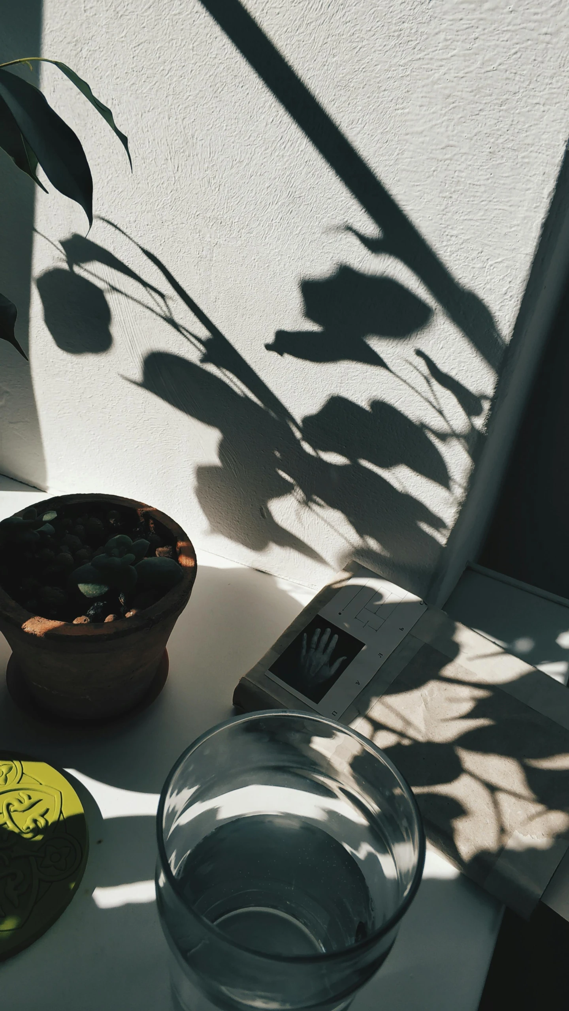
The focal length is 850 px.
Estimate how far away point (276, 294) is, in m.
0.417
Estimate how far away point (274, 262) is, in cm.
40.8
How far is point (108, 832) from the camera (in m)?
0.375
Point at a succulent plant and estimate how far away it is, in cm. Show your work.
Location: (125, 569)
Edges: (71, 573), (179, 566)
Span in the image = √((179 - 71)² + (573 - 566)²) = 108 px
Physical span ≈ 4.9 cm
Depth = focal length × physical span / span in the image = 850 × 4.9 / 108 = 38.6 cm
